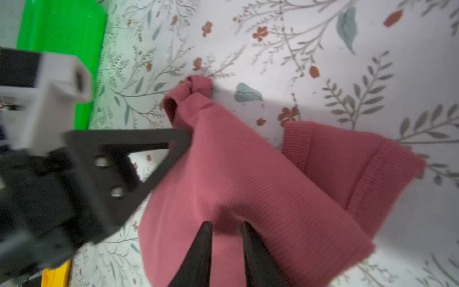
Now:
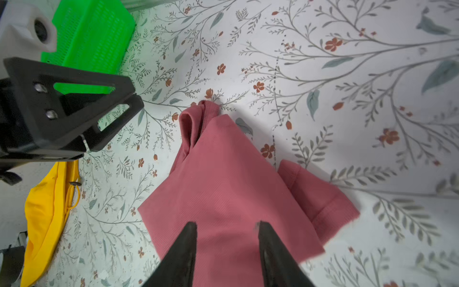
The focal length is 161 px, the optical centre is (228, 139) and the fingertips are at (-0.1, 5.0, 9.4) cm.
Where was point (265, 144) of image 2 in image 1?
[283, 108]
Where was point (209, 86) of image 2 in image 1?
[196, 55]
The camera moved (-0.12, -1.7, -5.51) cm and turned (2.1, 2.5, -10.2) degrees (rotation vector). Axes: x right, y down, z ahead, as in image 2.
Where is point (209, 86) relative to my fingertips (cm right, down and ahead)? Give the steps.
Match in image 1: (196, 55)
Lens distortion: small
Without the rotation = (196, 55) rotated by (-2.1, -2.5, 10.2) degrees = (204, 57)
Parallax in y = 57 − 86 = -29 px
Pixels from centre = 57 − 139 = -82 px
Depth = (focal length × move down − pixels from centre × move ahead) ÷ parallax = (161 × (-1.7) − (-82) × (-5.51)) ÷ (-29) = (-273.7 − 451.82) ÷ (-29) = -725.52 ÷ (-29) = 25.0 cm
Right of the camera ≈ -2.9 cm
Down from the camera ≈ -7.8 cm
Offset = (right, down, depth) − fingertips = (-2.9, -7.8, 25.0) − (-0.1, 5.0, 9.4) = (-2.8, -12.8, 15.6) cm
Would closing now pinch that exact spot? no
